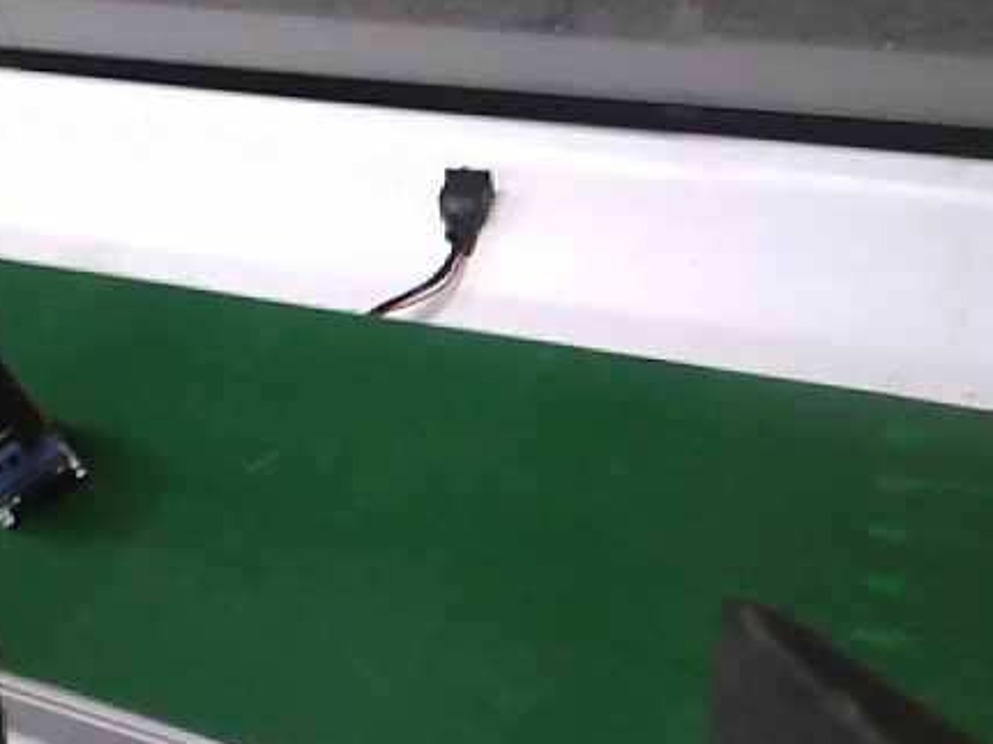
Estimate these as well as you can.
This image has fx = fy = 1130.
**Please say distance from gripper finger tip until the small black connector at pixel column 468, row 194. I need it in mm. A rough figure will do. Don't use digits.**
three hundred seventy-five millimetres

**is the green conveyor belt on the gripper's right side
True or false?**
true

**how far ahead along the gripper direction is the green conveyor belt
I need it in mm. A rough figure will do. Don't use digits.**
one hundred eighty millimetres

